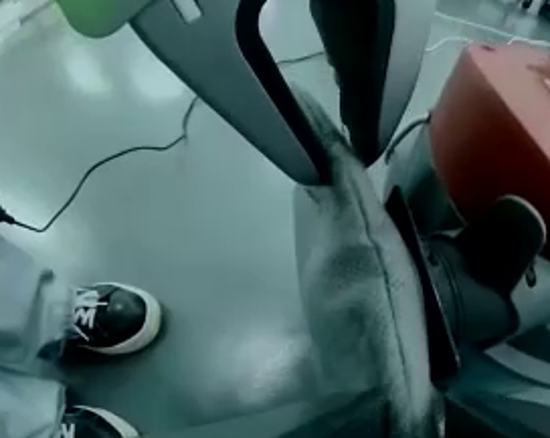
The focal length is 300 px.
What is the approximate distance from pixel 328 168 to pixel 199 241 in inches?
20.35

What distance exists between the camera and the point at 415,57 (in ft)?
0.298

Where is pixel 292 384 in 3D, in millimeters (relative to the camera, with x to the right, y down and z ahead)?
(11, 246, 438)

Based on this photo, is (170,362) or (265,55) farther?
(170,362)

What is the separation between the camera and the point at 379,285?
99mm

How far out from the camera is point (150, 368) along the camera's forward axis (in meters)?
0.494

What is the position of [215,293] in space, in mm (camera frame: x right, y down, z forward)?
(-104, 124, 542)

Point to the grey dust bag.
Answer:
(360, 307)

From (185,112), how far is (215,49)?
2.649ft

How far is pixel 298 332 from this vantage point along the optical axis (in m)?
0.478

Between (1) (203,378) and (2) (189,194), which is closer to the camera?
(1) (203,378)

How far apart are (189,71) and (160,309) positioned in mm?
512

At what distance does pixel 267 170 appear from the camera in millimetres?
668

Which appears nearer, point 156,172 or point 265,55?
point 265,55

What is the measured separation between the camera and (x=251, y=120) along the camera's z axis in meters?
0.098

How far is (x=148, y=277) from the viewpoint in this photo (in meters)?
0.582

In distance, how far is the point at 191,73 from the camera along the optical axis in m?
0.086

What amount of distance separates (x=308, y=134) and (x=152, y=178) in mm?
668
